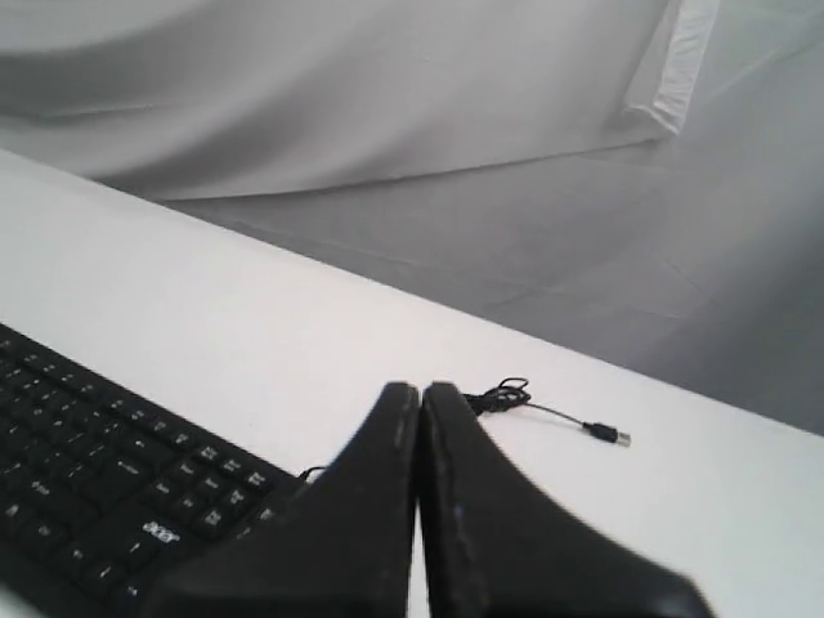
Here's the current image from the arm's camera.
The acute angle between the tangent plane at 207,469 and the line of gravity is 88°.
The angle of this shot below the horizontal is 26°.
